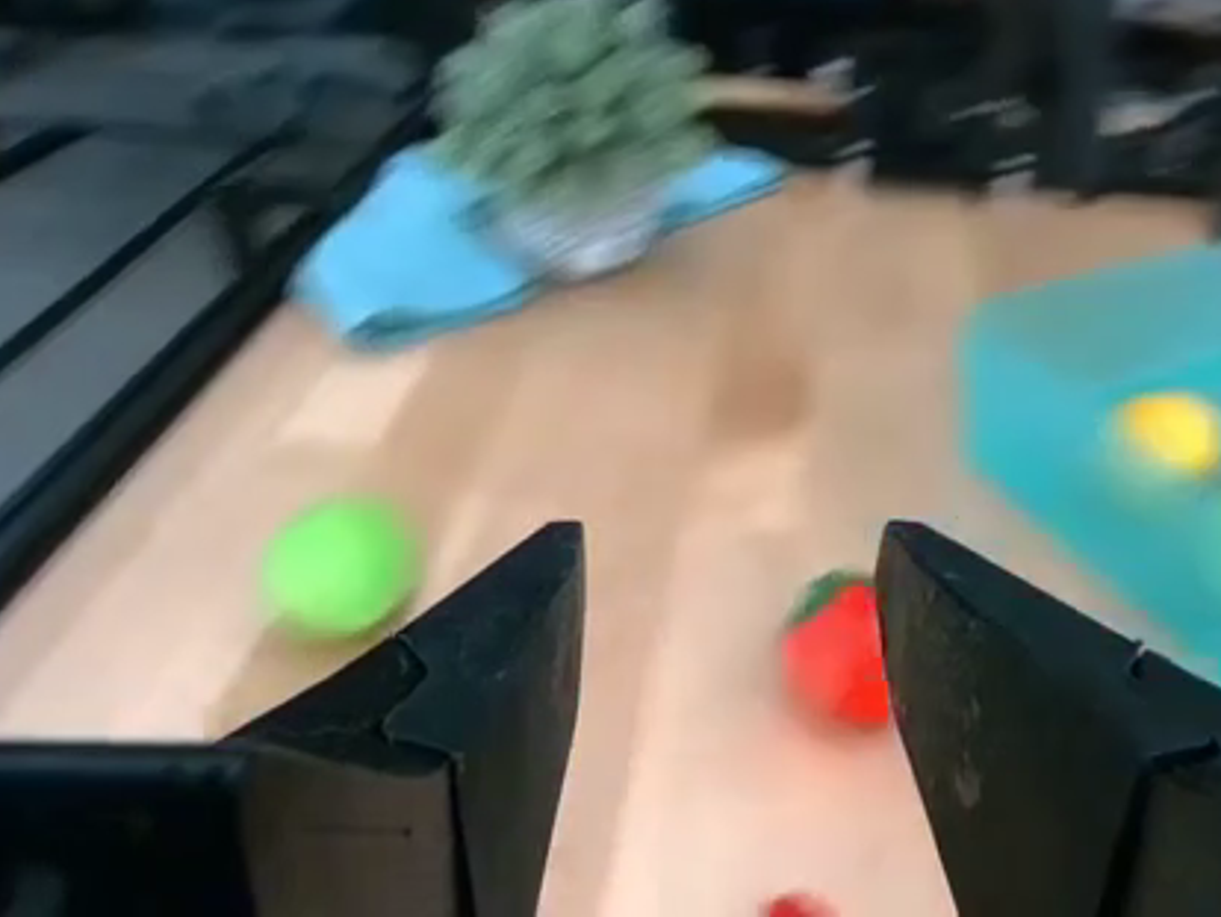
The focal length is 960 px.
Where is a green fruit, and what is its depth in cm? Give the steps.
Position in the image: (343, 552)
Edges: (263, 569), (417, 569)
Size in pixels = 417 - 263 = 154 px
Real size ≈ 5.2 cm
Distance = focal length * real size / size in pixels = 960 * 5.2 / 154 = 32.4 cm
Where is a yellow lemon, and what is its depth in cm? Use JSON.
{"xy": [1169, 426], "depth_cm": 38.3}
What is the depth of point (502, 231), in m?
0.540
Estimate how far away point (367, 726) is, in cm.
6.0
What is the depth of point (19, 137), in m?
2.810
